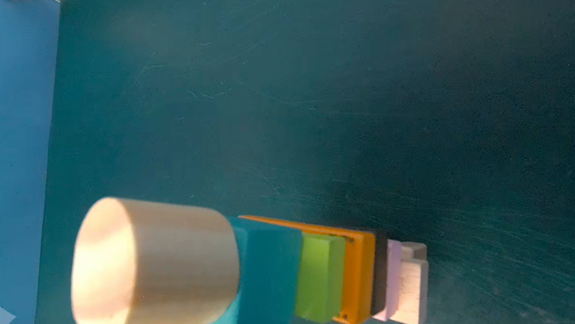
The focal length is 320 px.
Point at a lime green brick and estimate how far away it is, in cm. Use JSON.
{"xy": [319, 288], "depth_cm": 10.2}
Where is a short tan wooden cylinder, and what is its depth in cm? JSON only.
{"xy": [156, 255], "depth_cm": 6.8}
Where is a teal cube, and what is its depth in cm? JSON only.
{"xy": [258, 315], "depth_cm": 9.2}
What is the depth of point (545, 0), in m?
0.15
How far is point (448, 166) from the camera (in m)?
0.17
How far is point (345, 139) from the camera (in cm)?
20.6
